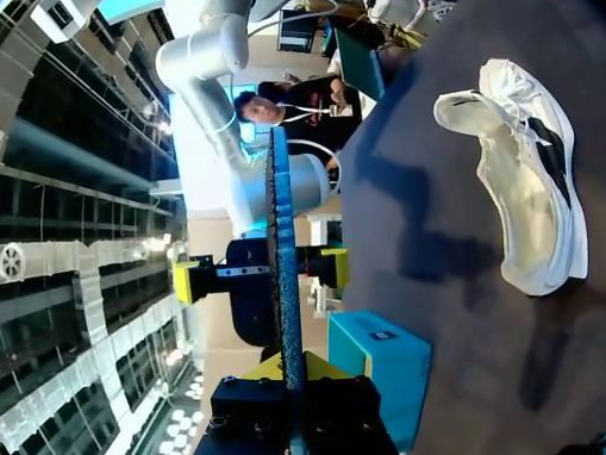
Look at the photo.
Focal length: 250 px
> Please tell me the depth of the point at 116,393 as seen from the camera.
2.92 m
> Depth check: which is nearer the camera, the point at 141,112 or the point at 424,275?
the point at 424,275
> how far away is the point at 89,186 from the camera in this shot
3.65 m
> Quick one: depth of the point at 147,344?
4.54 m
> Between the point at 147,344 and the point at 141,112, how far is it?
5.51 m
